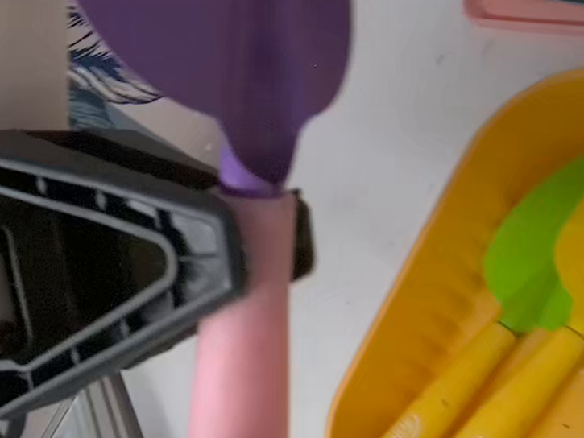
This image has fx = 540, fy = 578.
Depth-wise, of pixel (561, 328) and pixel (129, 222), the nearer is pixel (129, 222).
Depth-wise, of pixel (133, 317) and pixel (437, 386), the nearer is pixel (133, 317).
Depth-wise, of pixel (147, 31) and pixel (280, 430), the nearer is pixel (147, 31).
Pixel (290, 134) sits 99 mm from the camera.
Pixel (147, 31) and pixel (437, 386) sit about 275 mm from each other.
